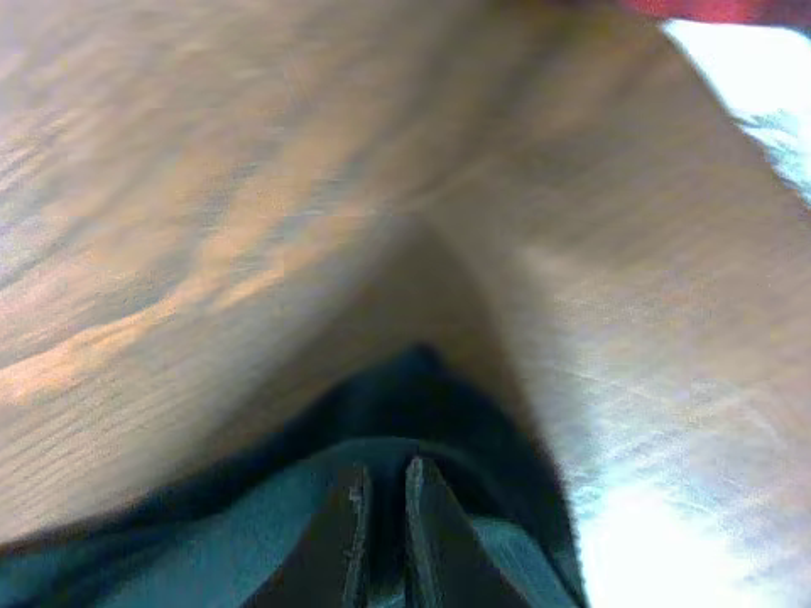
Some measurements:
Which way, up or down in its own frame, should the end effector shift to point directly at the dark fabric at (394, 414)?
Down.
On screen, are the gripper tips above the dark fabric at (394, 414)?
No.
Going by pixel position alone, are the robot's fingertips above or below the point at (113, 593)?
Above.
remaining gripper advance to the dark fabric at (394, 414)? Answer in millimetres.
77 mm.
